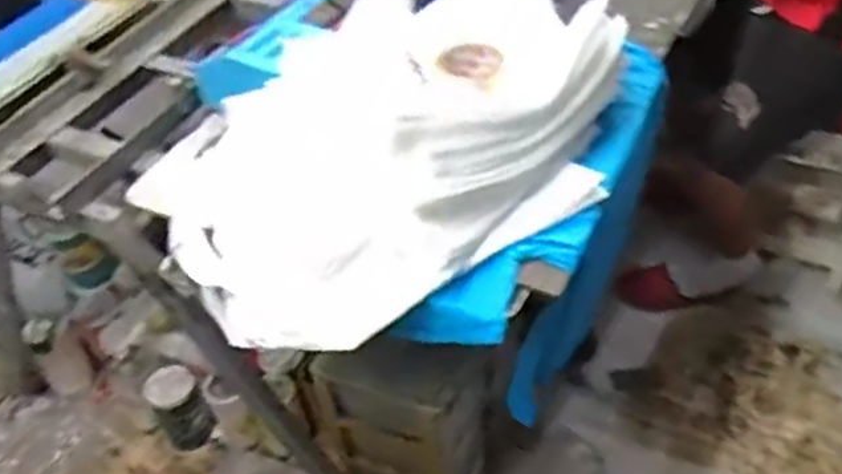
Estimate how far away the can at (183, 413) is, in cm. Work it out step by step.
Opposite edges: (159, 368), (201, 447)
True span: about 18.1 cm
Span in the image = sqrt((201 - 159)^2 + (447 - 368)^2) = 89 px
Focal length: about 840 px
Distance from the camera = focal length * true span / span in the image = 840 * 18.1 / 89 = 170.8 cm
